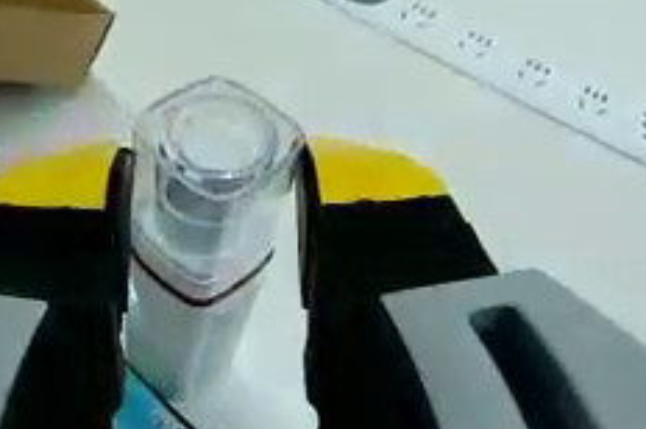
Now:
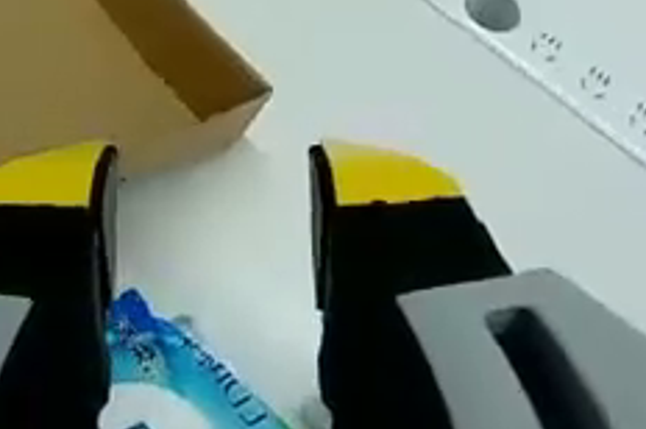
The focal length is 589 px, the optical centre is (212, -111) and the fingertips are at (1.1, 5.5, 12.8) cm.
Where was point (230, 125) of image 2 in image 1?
[73, 46]
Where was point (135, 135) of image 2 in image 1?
out of view
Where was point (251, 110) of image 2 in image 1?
[95, 32]
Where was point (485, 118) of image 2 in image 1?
[351, 70]
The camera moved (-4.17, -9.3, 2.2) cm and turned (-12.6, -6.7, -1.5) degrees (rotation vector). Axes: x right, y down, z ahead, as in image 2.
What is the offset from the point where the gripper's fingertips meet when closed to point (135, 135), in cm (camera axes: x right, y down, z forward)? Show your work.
Match in image 1: out of view, so can't triangulate
Depth by eye ≈ 23.9 cm
Right of the camera ≈ -3.4 cm
Down from the camera ≈ 10.7 cm
Offset = (right, down, depth) − fingertips = (-3.4, 10.7, 23.9) − (1.1, 5.5, 12.8) = (-4.5, 5.2, 11.1) cm
If I closed now, would that point be between the fingertips? no
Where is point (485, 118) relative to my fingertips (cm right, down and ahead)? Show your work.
Match in image 1: (351, 70)
Lens distortion: too large to triangulate
Depth by eye ≈ 28.3 cm
Right of the camera ≈ 15.1 cm
Down from the camera ≈ 12.7 cm
Offset = (right, down, depth) − fingertips = (15.1, 12.7, 28.3) − (1.1, 5.5, 12.8) = (14.0, 7.2, 15.5) cm
If I closed now, would that point be between the fingertips? no
